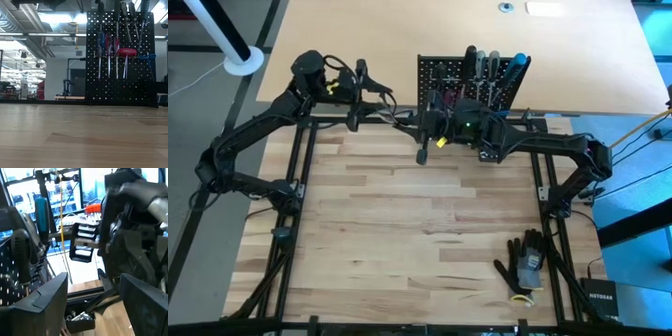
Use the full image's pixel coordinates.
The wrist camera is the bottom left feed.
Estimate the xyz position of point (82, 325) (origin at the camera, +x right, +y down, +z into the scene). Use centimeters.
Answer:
(-0.6, 24.5, 49.6)

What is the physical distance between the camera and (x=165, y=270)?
0.482 ft

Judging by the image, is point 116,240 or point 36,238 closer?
point 116,240

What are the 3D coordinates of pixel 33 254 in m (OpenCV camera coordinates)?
(-0.099, 0.004, 0.290)

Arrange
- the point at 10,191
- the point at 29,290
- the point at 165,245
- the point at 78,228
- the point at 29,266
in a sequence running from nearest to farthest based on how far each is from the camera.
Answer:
the point at 165,245, the point at 78,228, the point at 29,266, the point at 29,290, the point at 10,191

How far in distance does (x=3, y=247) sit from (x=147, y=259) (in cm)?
19.7

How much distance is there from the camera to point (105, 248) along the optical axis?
0.661ft

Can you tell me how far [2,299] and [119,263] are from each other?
0.16m

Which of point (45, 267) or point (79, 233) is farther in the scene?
point (45, 267)

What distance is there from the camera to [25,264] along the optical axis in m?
0.22

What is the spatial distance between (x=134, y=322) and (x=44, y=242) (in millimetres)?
329

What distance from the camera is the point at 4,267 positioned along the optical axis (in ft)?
0.70

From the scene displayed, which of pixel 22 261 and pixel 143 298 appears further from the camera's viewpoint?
pixel 22 261

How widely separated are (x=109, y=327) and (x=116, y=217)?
48.7 centimetres

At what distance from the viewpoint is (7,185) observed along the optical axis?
298.2 cm

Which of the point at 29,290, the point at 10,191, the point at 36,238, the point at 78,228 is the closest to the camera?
the point at 78,228

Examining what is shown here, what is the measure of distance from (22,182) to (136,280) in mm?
3573

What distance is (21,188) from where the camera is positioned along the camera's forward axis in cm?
310.0

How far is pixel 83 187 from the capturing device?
90.0 cm

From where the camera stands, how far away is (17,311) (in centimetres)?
3.9

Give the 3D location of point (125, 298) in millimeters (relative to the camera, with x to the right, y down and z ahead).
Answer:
(25, 29, 94)

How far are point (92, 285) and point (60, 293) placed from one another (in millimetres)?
768

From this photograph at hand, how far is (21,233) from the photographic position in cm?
20.3
